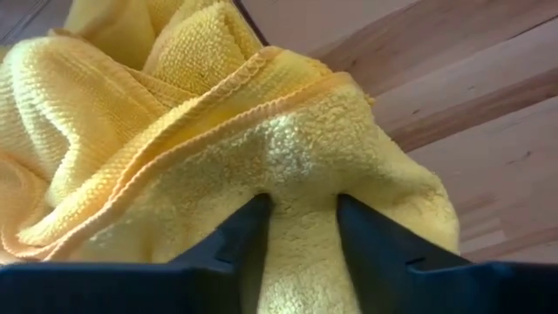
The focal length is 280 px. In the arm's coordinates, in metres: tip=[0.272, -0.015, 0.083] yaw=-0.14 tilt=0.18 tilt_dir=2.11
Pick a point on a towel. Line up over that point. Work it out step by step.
Towel: at (171, 119)
Going straight down, the gripper lands at: (307, 208)
Gap right in the picture ≈ -0.045 m
Gap up in the picture ≈ 0.035 m
Picture right, in the arm's axes = (cos(yaw), sin(yaw)) = (cos(-0.14), sin(-0.14)) = (0.990, -0.140)
Picture up, in the arm's axes = (-sin(yaw), cos(yaw)) = (0.140, 0.990)
Move = gap right · picture right + gap up · picture up = -0.045 · (0.990, -0.140) + 0.035 · (0.140, 0.990) = (-0.040, 0.041) m
New position = tip + move = (0.272, -0.015) + (-0.040, 0.041) = (0.232, 0.026) m
Distance to move = √((-0.040)² + 0.041²) = 0.057 m
Lined up before moving (within 0.02 m)? 0.057 ≥ 0.02, so no
